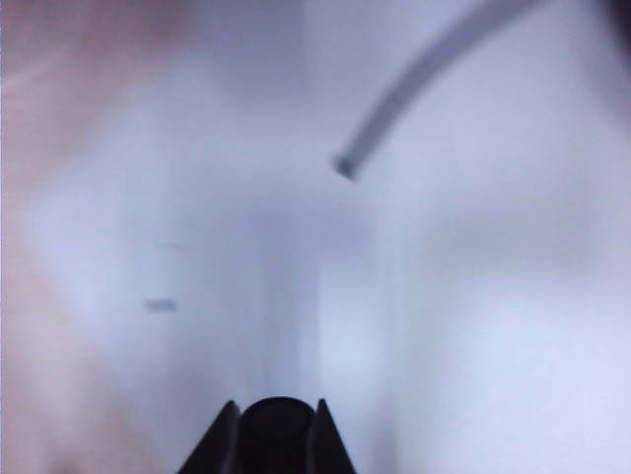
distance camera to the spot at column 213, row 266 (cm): 14.8
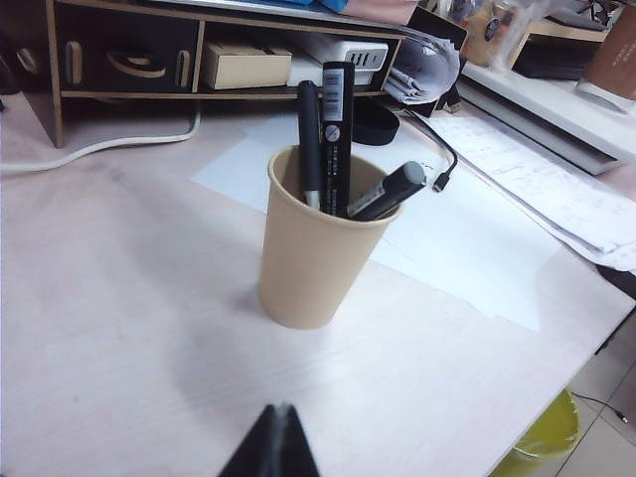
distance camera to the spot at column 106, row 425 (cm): 20.1
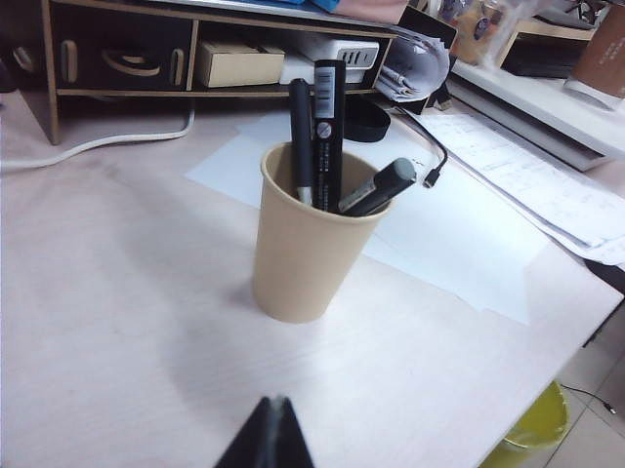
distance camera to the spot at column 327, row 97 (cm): 22.1
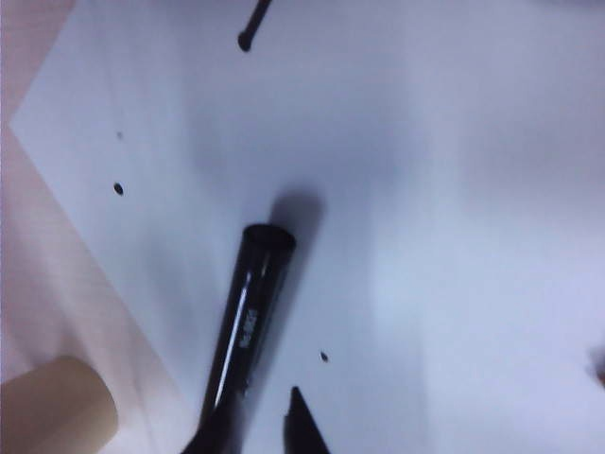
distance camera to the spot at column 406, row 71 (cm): 11.8
